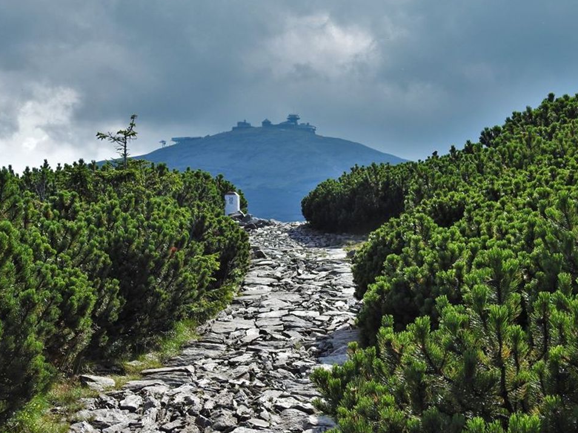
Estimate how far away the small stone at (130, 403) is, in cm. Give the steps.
Opposite edges: (119, 402), (142, 402)
Physical span ≈ 30.0 cm
Apparent span = 142 - 119 = 23 px
Focal length ≈ 540 px
Distance from the camera = focal length * physical span / apparent span = 540 * 30.0 / 23 = 704.3 cm
